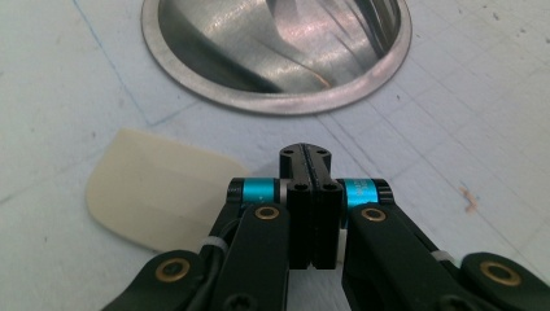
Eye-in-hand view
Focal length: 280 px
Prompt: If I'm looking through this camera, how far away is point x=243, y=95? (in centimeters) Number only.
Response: 13

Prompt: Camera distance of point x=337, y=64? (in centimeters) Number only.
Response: 14

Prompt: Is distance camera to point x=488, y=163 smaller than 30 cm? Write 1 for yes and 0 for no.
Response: 1

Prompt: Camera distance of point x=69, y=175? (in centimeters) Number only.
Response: 11

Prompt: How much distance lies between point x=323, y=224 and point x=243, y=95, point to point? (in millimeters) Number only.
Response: 76

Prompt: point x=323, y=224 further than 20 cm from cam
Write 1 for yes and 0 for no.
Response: 0

